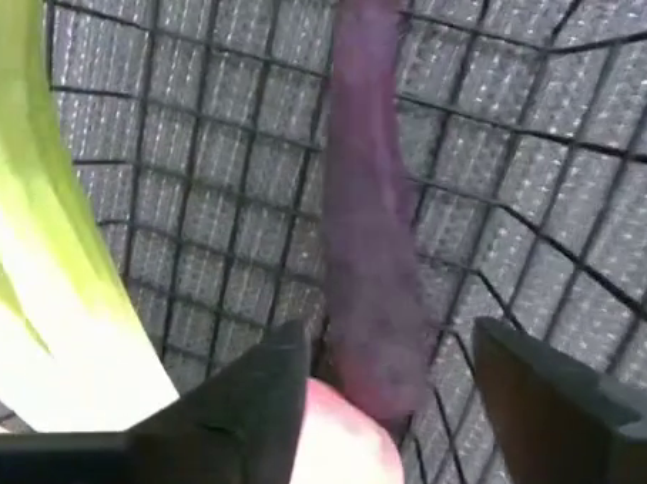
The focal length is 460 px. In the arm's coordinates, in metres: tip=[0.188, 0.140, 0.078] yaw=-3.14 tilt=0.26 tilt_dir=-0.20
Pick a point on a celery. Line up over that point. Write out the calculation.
Celery: at (17, 227)
Where the gripper would land: (434, 238)
Error right in the image: about -0.084 m
Error up in the image: about 0.026 m
Image right, in the arm's axes = (cos(yaw), sin(yaw)) = (cos(-3.14), sin(-3.14)) = (-1.000, -0.002)
Image up, in the arm's axes = (-sin(yaw), cos(yaw)) = (0.002, -1.000)
Move = error right * image right + error up * image up = -0.084 * (-1.000, -0.002) + 0.026 * (0.002, -1.000) = (0.084, -0.026) m
Goal = tip + move = (0.188, 0.140) + (0.084, -0.026) = (0.272, 0.114) m
Distance to move = sqrt(0.084^2 + (-0.026)^2) = 0.088 m
Lined up to begin with (within 0.02 m)? 0.088 >= 0.02, so no
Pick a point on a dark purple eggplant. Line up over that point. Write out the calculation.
Dark purple eggplant: at (366, 214)
Where the gripper would land: (434, 238)
Error right in the image: about -0.028 m
Error up in the image: about 0.009 m
Image right, in the arm's axes = (cos(yaw), sin(yaw)) = (cos(-3.14), sin(-3.14)) = (-1.000, -0.002)
Image up, in the arm's axes = (-sin(yaw), cos(yaw)) = (0.002, -1.000)
Move = error right * image right + error up * image up = -0.028 * (-1.000, -0.002) + 0.009 * (0.002, -1.000) = (0.028, -0.009) m
Goal = tip + move = (0.188, 0.140) + (0.028, -0.009) = (0.216, 0.131) m
Distance to move = sqrt(0.028^2 + (-0.009)^2) = 0.029 m
Lined up to begin with (within 0.02 m)? 0.029 >= 0.02, so no
